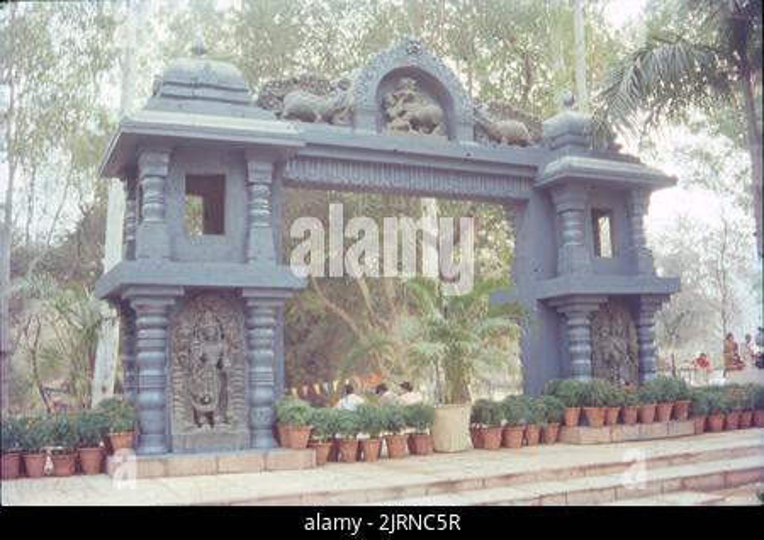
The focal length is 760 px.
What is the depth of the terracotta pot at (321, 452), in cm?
910.9
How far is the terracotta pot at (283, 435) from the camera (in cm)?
897.7
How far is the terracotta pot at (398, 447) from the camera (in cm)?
963.3
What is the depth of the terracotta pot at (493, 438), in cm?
1018.0
